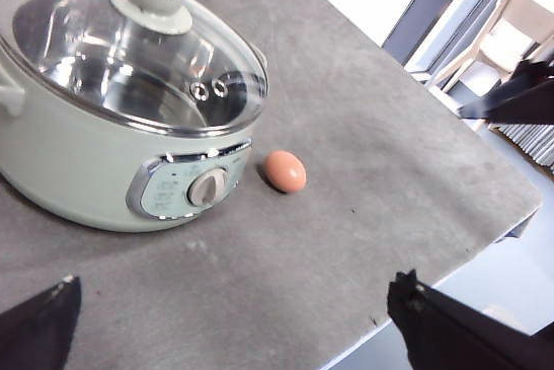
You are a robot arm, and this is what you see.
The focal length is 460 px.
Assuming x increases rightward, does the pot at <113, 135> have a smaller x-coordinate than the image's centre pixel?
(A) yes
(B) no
(A) yes
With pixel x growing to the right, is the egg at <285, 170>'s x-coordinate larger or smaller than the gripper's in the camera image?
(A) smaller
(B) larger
(B) larger
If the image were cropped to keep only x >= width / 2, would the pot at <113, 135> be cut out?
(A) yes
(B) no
(A) yes
